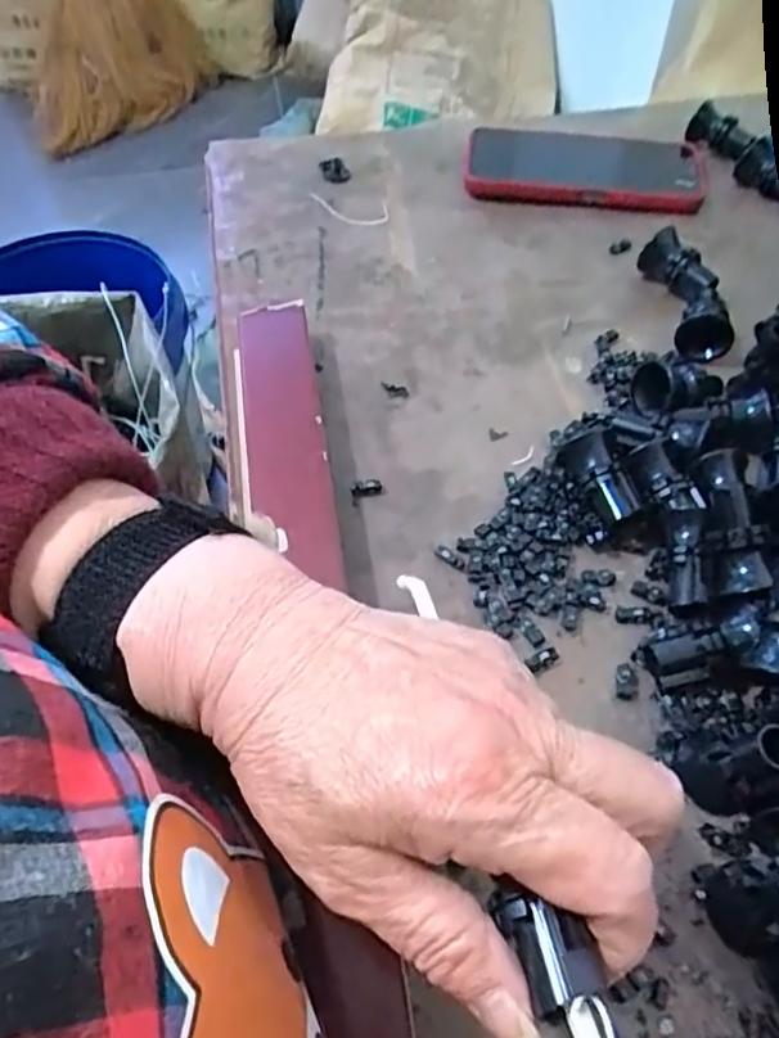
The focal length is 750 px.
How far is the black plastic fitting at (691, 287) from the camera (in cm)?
45.1
